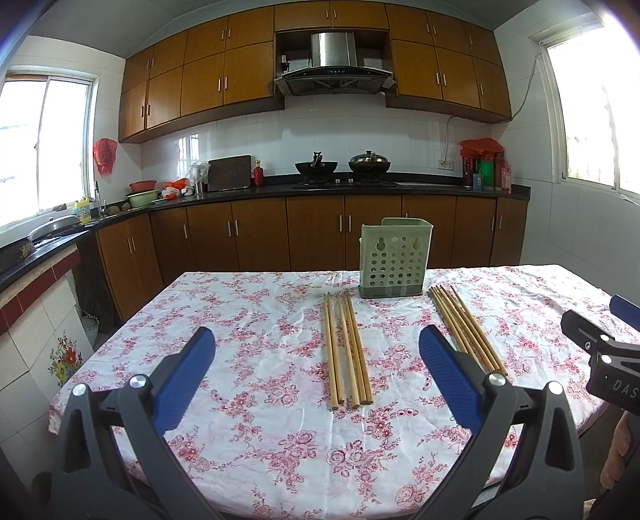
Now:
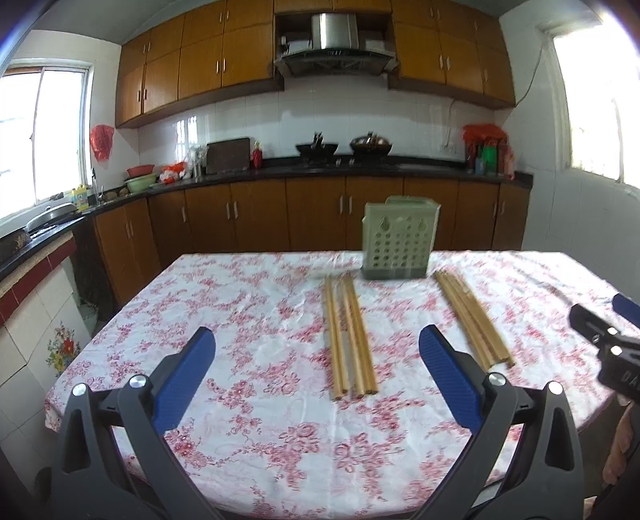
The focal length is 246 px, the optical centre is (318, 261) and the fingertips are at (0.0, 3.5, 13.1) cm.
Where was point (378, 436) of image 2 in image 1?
[372, 443]
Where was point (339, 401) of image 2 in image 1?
[335, 411]
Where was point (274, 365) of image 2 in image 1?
[274, 377]
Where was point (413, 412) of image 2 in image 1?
[406, 421]
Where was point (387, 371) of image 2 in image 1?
[381, 383]
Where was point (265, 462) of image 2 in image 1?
[265, 466]
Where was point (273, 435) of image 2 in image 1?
[273, 442]
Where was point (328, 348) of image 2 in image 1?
[325, 362]
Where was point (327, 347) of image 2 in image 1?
[325, 361]
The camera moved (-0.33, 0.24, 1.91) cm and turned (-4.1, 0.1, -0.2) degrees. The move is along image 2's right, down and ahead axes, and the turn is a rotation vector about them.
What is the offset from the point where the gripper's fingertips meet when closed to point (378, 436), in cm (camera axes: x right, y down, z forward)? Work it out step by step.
Match in image 1: (372, 443)
Lens distortion: too large to triangulate
Estimated depth ≈ 17.8 cm
Right of the camera ≈ 5.4 cm
Down from the camera ≈ 16.0 cm
Offset = (right, down, depth) − fingertips = (5.4, 16.0, 17.8) − (0.0, 3.5, 13.1) = (5.4, 12.5, 4.7) cm
Would closing now pinch that exact spot? no
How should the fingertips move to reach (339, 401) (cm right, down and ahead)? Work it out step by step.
Match in image 1: (335, 411)
Lens distortion: too large to triangulate
Estimated depth ≈ 21.9 cm
Right of the camera ≈ 2.1 cm
Down from the camera ≈ 14.2 cm
Offset = (right, down, depth) − fingertips = (2.1, 14.2, 21.9) − (0.0, 3.5, 13.1) = (2.1, 10.7, 8.8) cm
Would closing now pinch that exact spot? no
